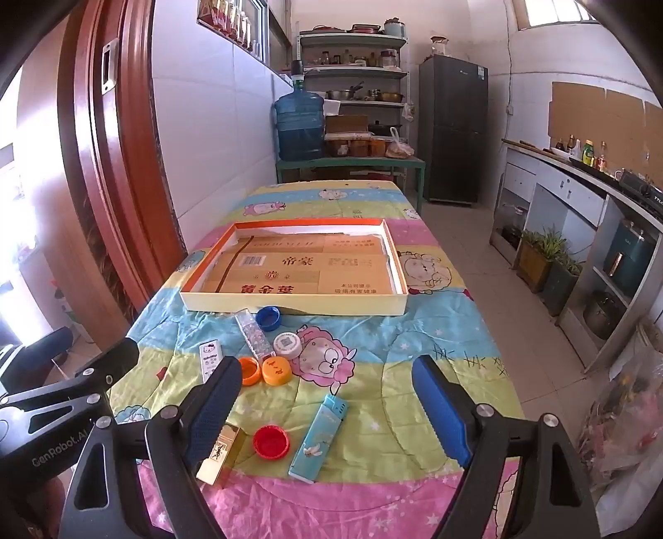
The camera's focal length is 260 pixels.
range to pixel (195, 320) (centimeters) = 30.9
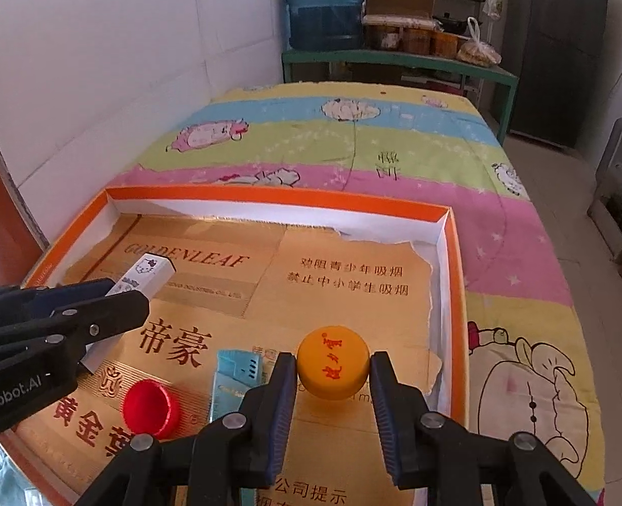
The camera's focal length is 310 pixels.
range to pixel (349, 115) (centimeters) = 40.5
